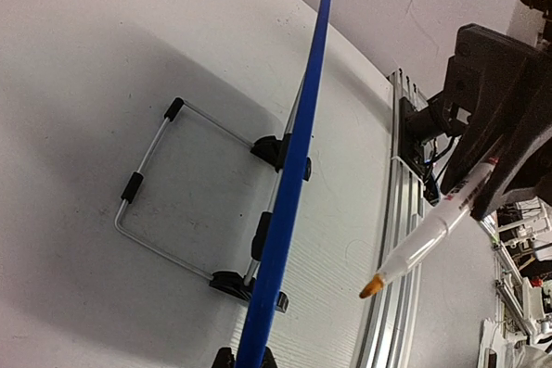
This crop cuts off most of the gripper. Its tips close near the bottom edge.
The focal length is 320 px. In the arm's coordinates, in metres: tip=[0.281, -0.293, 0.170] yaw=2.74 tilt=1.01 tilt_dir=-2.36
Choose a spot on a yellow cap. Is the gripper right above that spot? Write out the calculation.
Yellow cap: at (376, 285)
Spot straight below the gripper: (141, 342)
Gap right in the image ≈ 0.017 m
Gap up in the image ≈ 0.018 m
Image right, in the arm's axes = (cos(yaw), sin(yaw)) = (cos(2.74), sin(2.74)) = (-0.920, 0.391)
Image up, in the arm's axes = (-sin(yaw), cos(yaw)) = (-0.391, -0.920)
Move = gap right × image right + gap up × image up = 0.017 × (-0.920, 0.391) + 0.018 × (-0.391, -0.920) = (-0.023, -0.010) m
Target = tip + move = (0.281, -0.293) + (-0.023, -0.010) = (0.258, -0.303) m
Distance to move = √((-0.023)² + (-0.010)²) = 0.025 m
Lined up (within 0.02 m)? 0.025 ≥ 0.02, so no
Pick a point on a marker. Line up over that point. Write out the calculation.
Marker: at (443, 219)
Spot straight below the gripper: (141, 342)
Gap right in the image ≈ 0.039 m
Gap up in the image ≈ 0.036 m
Image right, in the arm's axes = (cos(yaw), sin(yaw)) = (cos(2.74), sin(2.74)) = (-0.920, 0.391)
Image up, in the arm's axes = (-sin(yaw), cos(yaw)) = (-0.391, -0.920)
Move = gap right × image right + gap up × image up = 0.039 × (-0.920, 0.391) + 0.036 × (-0.391, -0.920) = (-0.050, -0.018) m
Target = tip + move = (0.281, -0.293) + (-0.050, -0.018) = (0.231, -0.311) m
Distance to move = √((-0.050)² + (-0.018)²) = 0.053 m
Lined up already (within 0.02 m)? 0.053 ≥ 0.02, so no
